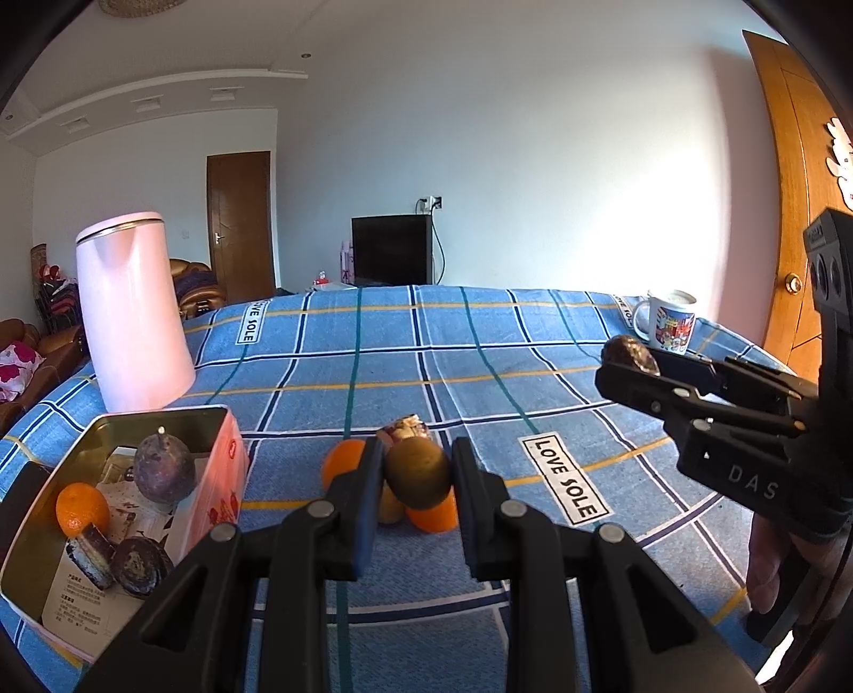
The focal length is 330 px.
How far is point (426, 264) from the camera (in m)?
1.66
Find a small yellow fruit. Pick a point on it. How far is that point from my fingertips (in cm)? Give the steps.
Where the fingertips would meet: at (416, 449), depth ≈ 13.1 cm
Small yellow fruit: at (416, 467), depth ≈ 10.7 cm
Ahead = object depth - fingertip depth = 10.7 - 13.1 = -2.4 cm
Right of the fingertips ≈ 0.0 cm
Down from the fingertips ≈ 0.0 cm
Straight-line distance = √(ahead² + right² + down²) = √((-2.4)² + 0.0² + 0.0²) = 2.4 cm
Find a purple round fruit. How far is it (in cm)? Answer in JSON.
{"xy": [164, 467], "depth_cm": 15.4}
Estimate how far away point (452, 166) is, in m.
1.52
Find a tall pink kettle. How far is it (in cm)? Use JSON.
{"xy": [164, 369], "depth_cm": 28.3}
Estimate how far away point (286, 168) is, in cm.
321.6
